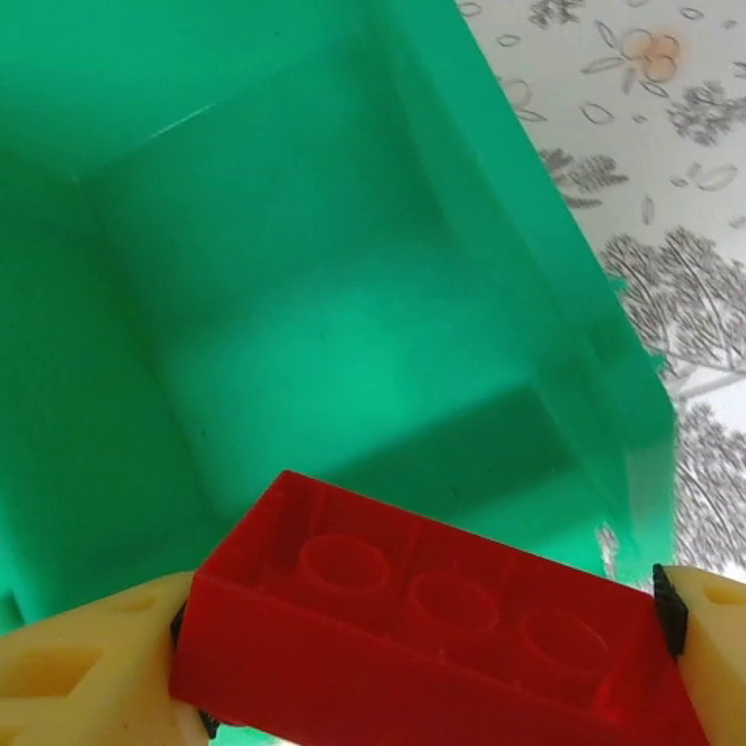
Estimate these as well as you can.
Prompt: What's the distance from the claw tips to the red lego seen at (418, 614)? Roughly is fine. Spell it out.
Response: twenty-one millimetres

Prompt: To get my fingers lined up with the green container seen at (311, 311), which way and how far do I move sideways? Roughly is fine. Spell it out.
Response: left thirty-three millimetres

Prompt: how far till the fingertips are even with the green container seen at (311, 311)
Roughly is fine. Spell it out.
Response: one hundred two millimetres

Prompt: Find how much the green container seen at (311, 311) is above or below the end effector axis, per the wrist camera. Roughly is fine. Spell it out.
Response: up twelve millimetres

